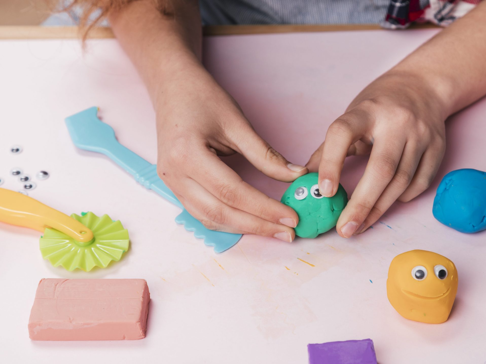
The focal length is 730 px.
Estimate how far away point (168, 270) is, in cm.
43.0
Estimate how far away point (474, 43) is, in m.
0.540
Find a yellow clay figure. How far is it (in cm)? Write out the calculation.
Position in the image: (422, 285)
Endpoints: (403, 253), (443, 321)
Size in the image = √((443 - 403)² + (321 - 253)²) = 79 px
Actual size ≈ 4.3 cm
Distance from the camera = focal length × actual size / size in the image = 730 × 4.3 / 79 = 39.7 cm
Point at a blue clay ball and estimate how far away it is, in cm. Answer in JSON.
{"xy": [468, 200], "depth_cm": 43.9}
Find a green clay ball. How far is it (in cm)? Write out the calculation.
Position in the image: (313, 206)
Endpoints: (294, 181), (330, 229)
Size in the image = √((330 - 294)² + (229 - 181)²) = 60 px
Actual size ≈ 3.7 cm
Distance from the camera = focal length × actual size / size in the image = 730 × 3.7 / 60 = 45.0 cm
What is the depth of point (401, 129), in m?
0.457
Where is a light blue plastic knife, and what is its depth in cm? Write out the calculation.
Position in the image: (139, 170)
Endpoints: (71, 116), (228, 248)
Size in the image = √((228 - 71)² + (248 - 116)²) = 205 px
Actual size ≈ 13.8 cm
Distance from the camera = focal length × actual size / size in the image = 730 × 13.8 / 205 = 49.1 cm
